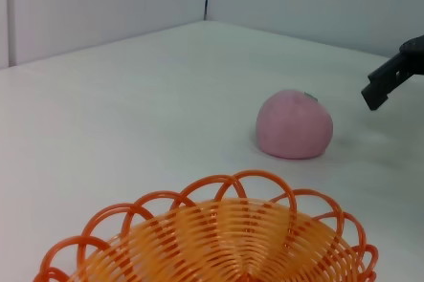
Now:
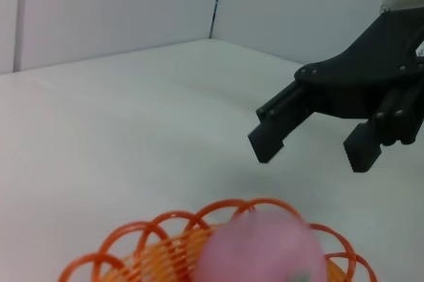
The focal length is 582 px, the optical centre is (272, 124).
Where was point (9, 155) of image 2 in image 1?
[5, 148]
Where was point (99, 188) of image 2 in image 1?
[93, 174]
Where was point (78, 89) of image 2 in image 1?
[73, 79]
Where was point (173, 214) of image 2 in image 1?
[160, 194]
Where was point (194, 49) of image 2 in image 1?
[189, 32]
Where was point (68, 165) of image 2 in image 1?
[63, 154]
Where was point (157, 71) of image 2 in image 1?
[151, 56]
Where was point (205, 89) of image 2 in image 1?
[199, 71]
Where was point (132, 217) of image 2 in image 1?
[126, 200]
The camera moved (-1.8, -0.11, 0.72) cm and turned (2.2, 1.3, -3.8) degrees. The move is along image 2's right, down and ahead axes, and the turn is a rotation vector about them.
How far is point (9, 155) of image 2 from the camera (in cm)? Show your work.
Match in image 1: (5, 148)
Lens distortion: small
Without the rotation = (5, 148) rotated by (-2.2, -1.3, 3.8) degrees = (-13, 152)
Shift in x = -13 - 9 = -22 px
Pixels from centre = -13 - 272 = -285 px
Depth = (focal length * move right - pixels from centre * move ahead) / shift = (582 * (-1.8) - (-285) * 0.72) / (-22) = (-1047.6 - (-205.2)) / (-22) = -842.4 / (-22) = 38.3 cm
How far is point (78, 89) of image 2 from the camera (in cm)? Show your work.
Match in image 1: (73, 79)
Lens distortion: small
Without the rotation = (73, 79) rotated by (-2.2, -1.3, 3.8) degrees = (61, 88)
Shift in x = 61 - 78 = -17 px
Pixels from centre = 61 - 272 = -211 px
Depth = (focal length * move right - pixels from centre * move ahead) / shift = (582 * (-1.8) - (-211) * 0.72) / (-17) = (-1047.6 - (-151.92)) / (-17) = -895.68 / (-17) = 52.7 cm
